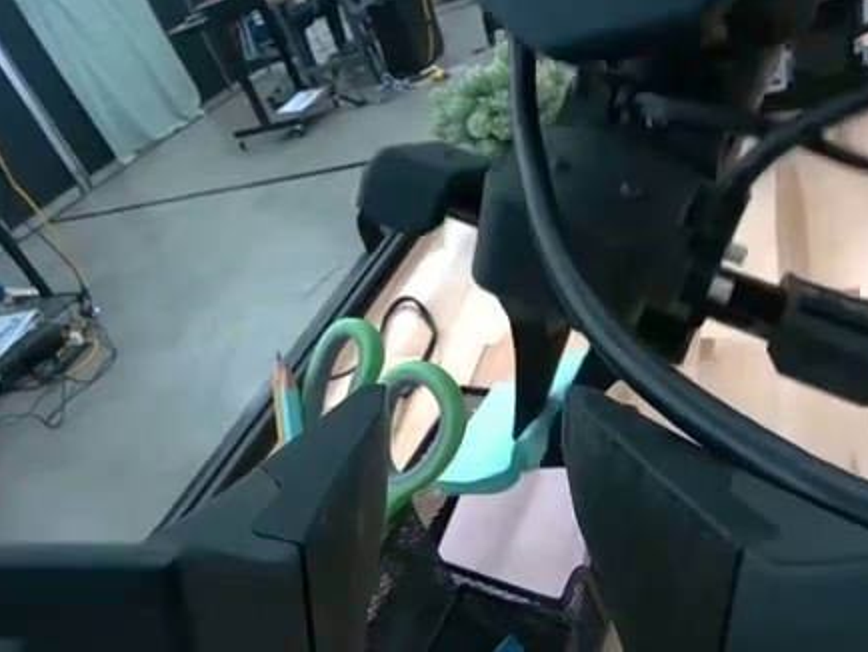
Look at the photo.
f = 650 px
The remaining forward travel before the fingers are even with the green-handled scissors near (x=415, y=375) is 0.108 m.
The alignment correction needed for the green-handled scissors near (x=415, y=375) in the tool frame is 0.012 m to the left and 0.047 m down.
